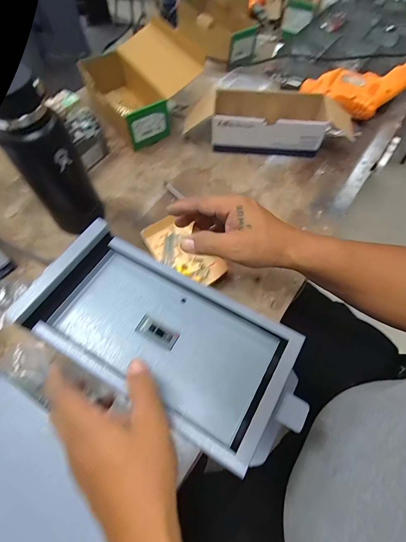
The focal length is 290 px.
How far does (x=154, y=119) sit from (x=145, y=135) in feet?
0.129

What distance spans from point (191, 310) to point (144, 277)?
0.259 ft

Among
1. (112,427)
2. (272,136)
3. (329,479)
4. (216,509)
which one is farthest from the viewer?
(272,136)

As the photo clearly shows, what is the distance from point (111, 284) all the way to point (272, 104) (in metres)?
0.504

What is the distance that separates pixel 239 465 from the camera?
10.43 inches

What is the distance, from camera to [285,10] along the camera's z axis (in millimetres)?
821

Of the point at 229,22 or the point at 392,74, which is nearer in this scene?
the point at 392,74

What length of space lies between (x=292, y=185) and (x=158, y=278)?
0.357m

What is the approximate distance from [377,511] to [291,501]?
0.469ft

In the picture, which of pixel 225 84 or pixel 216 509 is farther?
pixel 225 84

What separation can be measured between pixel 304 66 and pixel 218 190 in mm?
436

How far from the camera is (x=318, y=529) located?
267mm

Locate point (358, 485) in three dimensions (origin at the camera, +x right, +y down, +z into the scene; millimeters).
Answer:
(138, 191, 254)

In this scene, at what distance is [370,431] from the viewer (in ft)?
0.915

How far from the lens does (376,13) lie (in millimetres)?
792

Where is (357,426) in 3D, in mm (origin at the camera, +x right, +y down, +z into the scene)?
(162, 164, 300)

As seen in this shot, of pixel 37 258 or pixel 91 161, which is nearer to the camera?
pixel 37 258

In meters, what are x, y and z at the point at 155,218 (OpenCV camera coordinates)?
(-0.090, -0.100, 0.540)

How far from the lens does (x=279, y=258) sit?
320 millimetres

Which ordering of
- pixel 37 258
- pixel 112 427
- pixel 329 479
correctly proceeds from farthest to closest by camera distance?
pixel 37 258 > pixel 329 479 > pixel 112 427

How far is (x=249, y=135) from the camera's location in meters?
0.570

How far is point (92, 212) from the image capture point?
499 millimetres

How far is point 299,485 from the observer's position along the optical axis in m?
0.333
